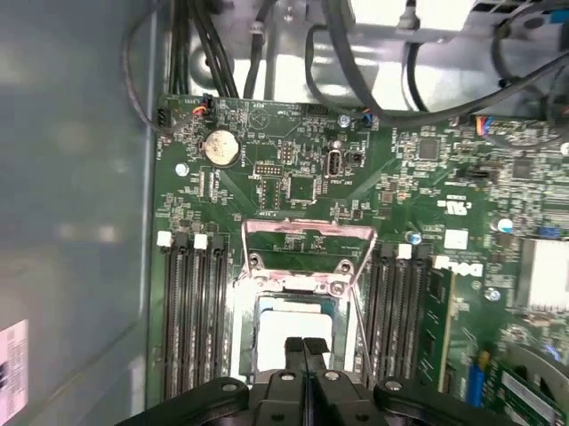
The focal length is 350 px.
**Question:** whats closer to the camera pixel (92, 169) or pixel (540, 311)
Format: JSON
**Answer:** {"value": "pixel (92, 169)"}

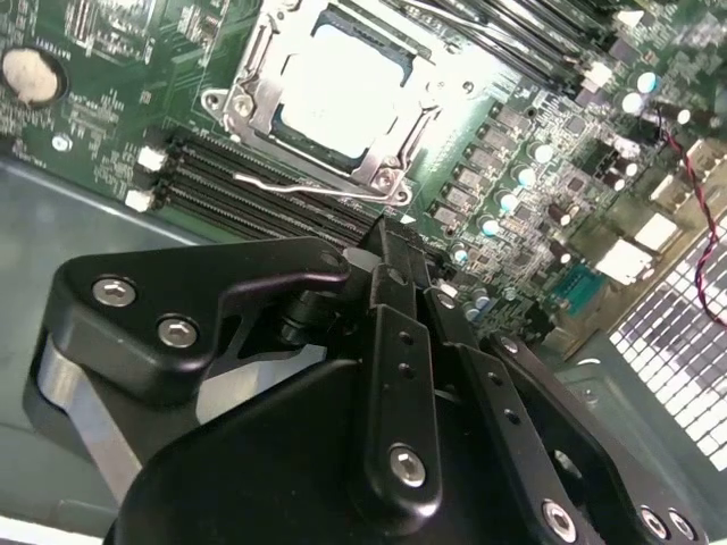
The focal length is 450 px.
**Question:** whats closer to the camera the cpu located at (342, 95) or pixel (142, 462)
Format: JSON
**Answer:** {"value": "pixel (142, 462)"}

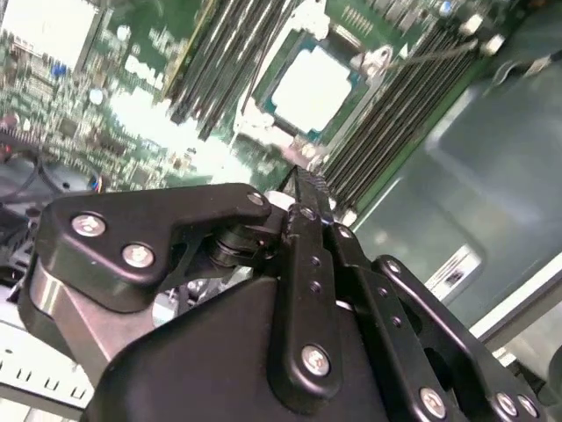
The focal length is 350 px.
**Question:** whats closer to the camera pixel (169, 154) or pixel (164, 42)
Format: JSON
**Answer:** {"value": "pixel (164, 42)"}

